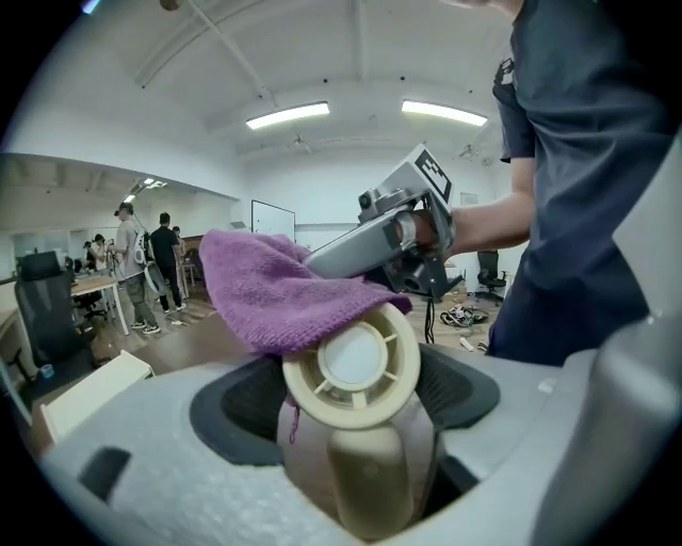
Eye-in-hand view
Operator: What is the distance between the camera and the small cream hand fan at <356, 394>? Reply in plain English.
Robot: The distance from the camera to the small cream hand fan at <356, 394> comes out to 0.2 ft.
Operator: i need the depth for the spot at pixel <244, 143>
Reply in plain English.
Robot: The distance from the camera to the spot at pixel <244, 143> is 8.5 ft.
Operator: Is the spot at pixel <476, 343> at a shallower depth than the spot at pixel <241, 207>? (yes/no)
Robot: yes
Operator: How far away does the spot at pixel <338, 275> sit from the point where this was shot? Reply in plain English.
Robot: Measured from the camera, the spot at pixel <338, 275> is 0.4 ft away.
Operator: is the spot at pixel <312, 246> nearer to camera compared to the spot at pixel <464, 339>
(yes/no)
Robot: no
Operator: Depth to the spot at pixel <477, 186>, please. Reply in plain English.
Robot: From the look of it, the spot at pixel <477, 186> is 9.1 ft from the camera.
